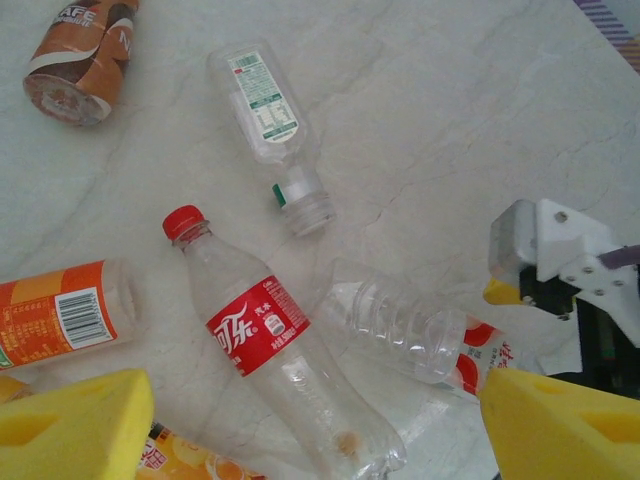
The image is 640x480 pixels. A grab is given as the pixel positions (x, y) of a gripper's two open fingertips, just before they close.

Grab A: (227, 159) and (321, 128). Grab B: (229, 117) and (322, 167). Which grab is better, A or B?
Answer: A

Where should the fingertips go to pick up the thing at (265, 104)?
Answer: [[234, 157], [313, 127]]

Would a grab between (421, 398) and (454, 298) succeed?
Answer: Yes

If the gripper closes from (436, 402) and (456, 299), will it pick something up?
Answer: Yes

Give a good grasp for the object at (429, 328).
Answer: [[407, 391], [465, 302]]

